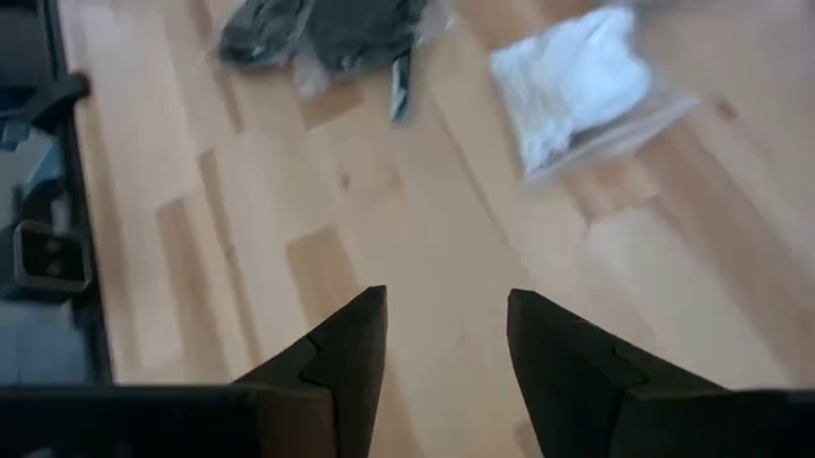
Q: Estimate how much forward motion is left before the fingertips come level with the pucks near (320,32).
A: 0.225 meters
Q: Could you work out the full three-part move from my fingertips to the white packet near (573,82)?
A: 0.082 meters right, then 0.053 meters up, then 0.150 meters forward
Q: What's the lateral misalignment of the pucks near (320,32) relative to the jaws?
A: 0.074 meters left
